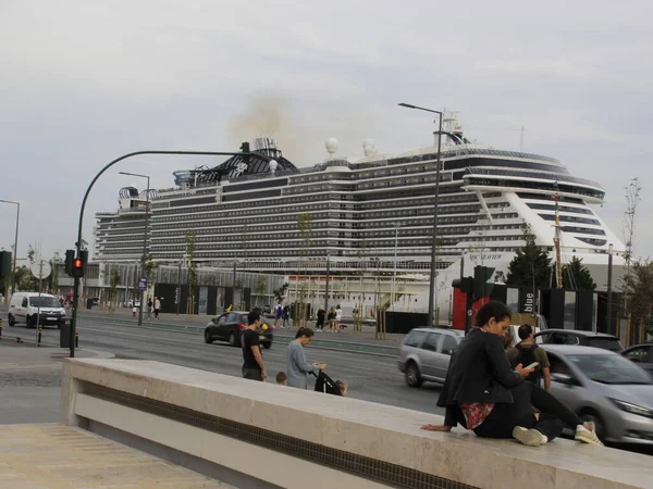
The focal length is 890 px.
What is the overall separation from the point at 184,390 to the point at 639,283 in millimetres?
32233

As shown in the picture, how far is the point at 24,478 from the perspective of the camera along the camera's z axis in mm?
6867

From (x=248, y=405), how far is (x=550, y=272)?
221 ft

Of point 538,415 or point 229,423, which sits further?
point 229,423

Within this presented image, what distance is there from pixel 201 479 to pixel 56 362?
50.5ft

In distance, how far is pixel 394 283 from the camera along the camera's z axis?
259 ft

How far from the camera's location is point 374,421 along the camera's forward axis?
5.73m

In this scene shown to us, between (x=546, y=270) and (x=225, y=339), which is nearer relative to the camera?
(x=225, y=339)

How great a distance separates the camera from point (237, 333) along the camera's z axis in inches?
1308

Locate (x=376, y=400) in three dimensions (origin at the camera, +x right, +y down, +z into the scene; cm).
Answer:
(91, 288, 1645)

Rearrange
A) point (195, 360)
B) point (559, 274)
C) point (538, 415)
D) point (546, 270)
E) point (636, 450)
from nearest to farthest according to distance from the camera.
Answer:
point (538, 415) → point (636, 450) → point (195, 360) → point (559, 274) → point (546, 270)

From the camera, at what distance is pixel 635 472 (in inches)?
167

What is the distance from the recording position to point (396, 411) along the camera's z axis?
21.4ft

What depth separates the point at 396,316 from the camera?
5541 cm

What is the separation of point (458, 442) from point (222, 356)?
22557 mm

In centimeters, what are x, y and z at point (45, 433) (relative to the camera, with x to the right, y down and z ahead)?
(-291, 196, 925)

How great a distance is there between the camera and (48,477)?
22.8 feet

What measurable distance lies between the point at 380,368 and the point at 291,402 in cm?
1928

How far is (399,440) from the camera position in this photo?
17.1 ft

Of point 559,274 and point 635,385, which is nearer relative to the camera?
point 635,385

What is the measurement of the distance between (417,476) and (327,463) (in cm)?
92

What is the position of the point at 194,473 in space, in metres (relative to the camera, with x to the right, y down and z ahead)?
(-1.09, 1.89, 7.36)

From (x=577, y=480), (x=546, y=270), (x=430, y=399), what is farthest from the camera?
(x=546, y=270)
